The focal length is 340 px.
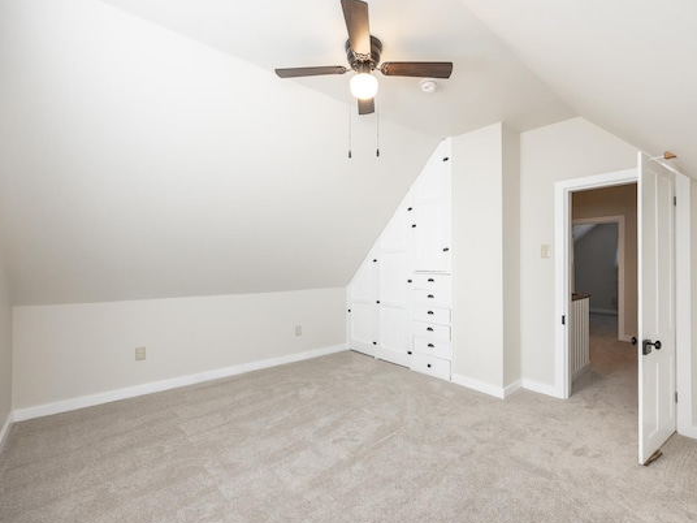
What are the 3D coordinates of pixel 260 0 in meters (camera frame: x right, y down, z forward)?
(-0.43, -1.30, 1.71)

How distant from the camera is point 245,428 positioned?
8.90 ft

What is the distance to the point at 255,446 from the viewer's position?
8.00 ft

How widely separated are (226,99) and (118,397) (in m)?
2.91

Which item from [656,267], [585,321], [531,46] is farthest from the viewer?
[585,321]

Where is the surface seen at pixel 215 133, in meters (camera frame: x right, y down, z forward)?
(-0.95, -0.93, 2.52)

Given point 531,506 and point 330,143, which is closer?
point 531,506

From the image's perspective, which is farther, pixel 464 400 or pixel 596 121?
pixel 464 400

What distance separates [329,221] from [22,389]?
118 inches

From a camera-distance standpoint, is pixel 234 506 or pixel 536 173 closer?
pixel 234 506

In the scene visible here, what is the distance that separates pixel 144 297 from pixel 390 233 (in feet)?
8.95

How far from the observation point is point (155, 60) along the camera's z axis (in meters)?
2.05

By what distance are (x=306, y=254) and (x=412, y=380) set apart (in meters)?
1.85

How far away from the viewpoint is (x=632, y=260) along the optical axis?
4.83 m

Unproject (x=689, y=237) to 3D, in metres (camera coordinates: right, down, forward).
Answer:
(2.44, -0.17, 2.23)

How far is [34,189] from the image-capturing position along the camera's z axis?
2416mm

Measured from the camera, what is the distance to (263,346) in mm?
4236

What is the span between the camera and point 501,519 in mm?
1634

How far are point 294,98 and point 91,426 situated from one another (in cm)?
300

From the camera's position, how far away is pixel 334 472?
2.09 meters

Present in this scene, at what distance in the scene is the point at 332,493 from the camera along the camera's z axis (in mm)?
1906

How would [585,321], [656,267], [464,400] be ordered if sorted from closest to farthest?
[656,267] < [464,400] < [585,321]

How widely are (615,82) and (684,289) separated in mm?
1755
